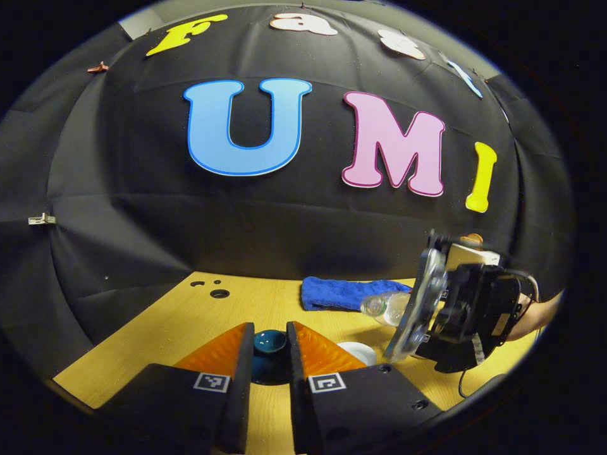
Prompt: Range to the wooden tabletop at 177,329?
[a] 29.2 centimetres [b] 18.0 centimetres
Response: [a]

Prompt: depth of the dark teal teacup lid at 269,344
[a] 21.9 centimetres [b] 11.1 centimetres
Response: [b]

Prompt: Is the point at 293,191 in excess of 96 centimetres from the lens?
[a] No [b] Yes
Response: [a]

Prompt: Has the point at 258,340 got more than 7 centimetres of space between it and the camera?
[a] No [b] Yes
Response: [b]

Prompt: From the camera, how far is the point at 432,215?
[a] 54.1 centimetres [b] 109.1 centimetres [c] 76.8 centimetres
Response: [a]

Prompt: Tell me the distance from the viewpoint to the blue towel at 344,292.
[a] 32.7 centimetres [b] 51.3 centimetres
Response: [b]

